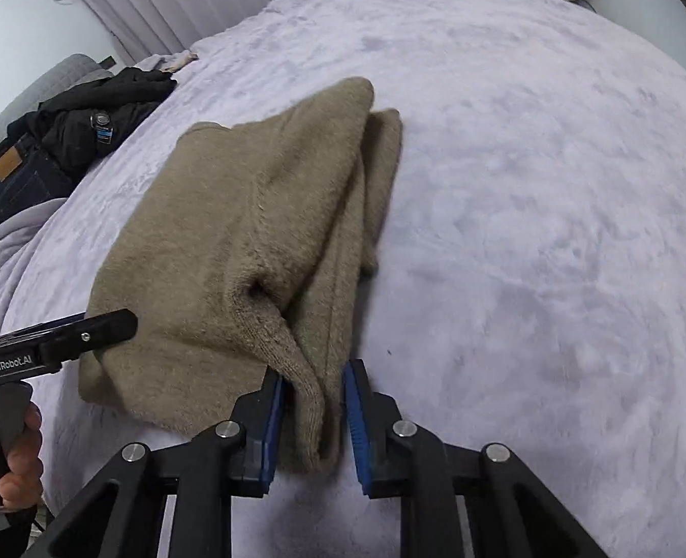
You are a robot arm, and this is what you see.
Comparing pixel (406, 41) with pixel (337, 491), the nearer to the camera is pixel (337, 491).
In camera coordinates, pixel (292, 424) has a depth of 10.8 cm.
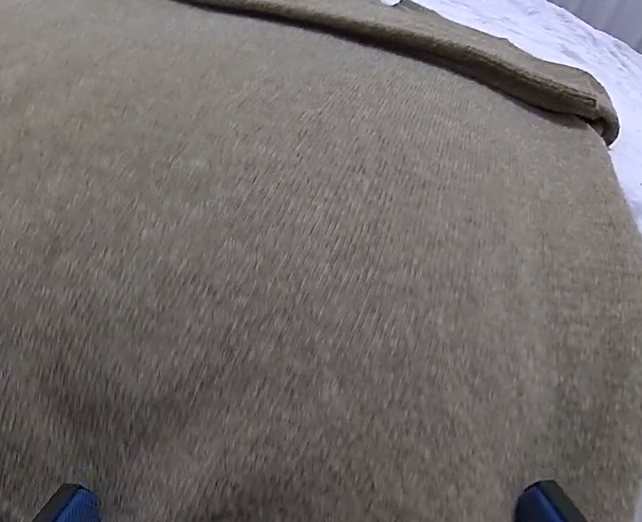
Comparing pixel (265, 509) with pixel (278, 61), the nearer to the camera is pixel (265, 509).
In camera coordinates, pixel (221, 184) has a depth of 12.6 cm.
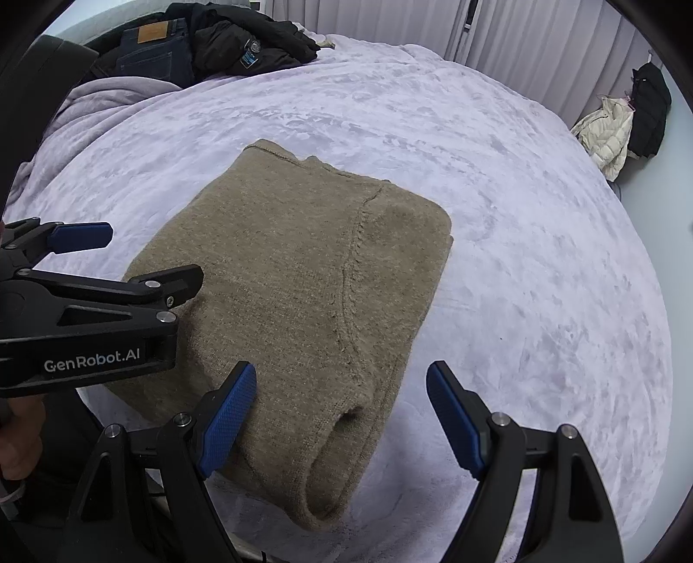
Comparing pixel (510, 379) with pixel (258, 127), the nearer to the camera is pixel (510, 379).
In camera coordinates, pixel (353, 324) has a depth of 14.1 cm.
